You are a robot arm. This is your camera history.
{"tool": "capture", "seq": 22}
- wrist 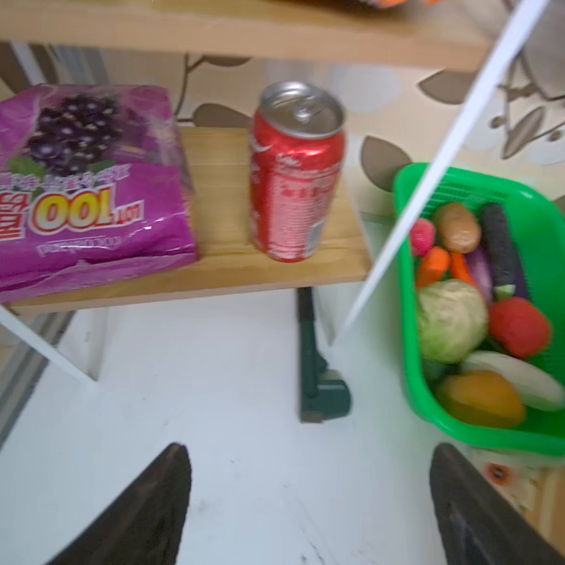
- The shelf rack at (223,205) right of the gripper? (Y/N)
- N
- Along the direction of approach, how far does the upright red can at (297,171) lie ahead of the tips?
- about 13.7 cm
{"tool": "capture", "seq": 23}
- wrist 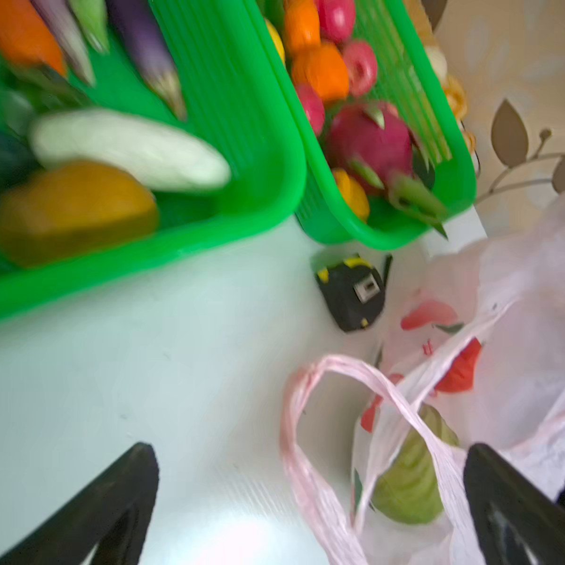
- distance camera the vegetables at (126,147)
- about 21.3 cm
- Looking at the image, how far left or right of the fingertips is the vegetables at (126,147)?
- left by 12.4 cm
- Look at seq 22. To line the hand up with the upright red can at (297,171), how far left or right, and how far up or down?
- left by 0.7 cm, up by 5.8 cm
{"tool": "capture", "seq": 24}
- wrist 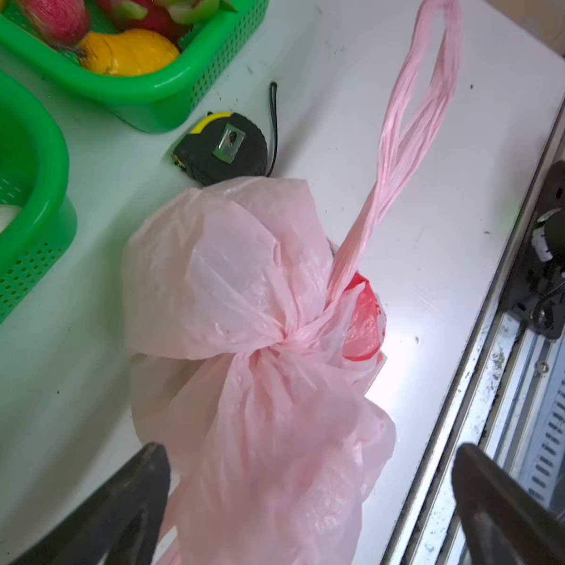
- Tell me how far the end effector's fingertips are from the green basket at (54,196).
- about 20.5 cm
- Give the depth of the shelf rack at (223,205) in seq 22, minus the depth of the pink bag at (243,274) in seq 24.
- 15.1 cm
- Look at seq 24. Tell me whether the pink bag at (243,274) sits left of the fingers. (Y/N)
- Y
